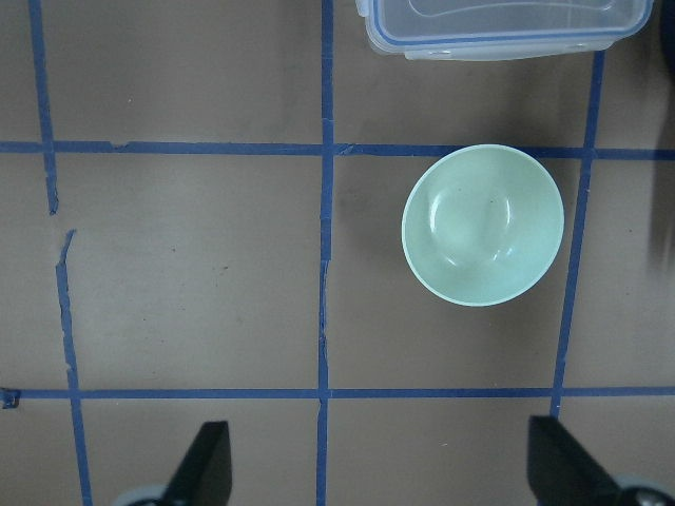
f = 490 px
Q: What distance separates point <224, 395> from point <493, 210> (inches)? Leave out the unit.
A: 12.5
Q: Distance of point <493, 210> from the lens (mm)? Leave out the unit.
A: 449
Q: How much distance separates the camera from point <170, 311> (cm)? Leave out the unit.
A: 46.9
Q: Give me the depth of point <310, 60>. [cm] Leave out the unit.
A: 42.2
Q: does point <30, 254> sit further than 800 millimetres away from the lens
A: No.
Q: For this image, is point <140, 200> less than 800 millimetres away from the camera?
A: Yes.
